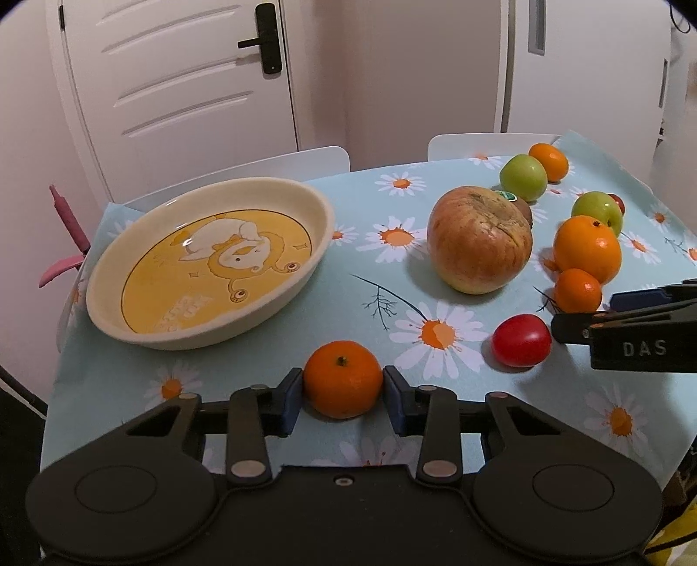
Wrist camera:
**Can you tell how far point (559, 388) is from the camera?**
15 cm

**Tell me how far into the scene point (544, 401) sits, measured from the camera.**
15 cm

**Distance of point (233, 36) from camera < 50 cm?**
nope

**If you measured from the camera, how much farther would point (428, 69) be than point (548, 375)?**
38 cm

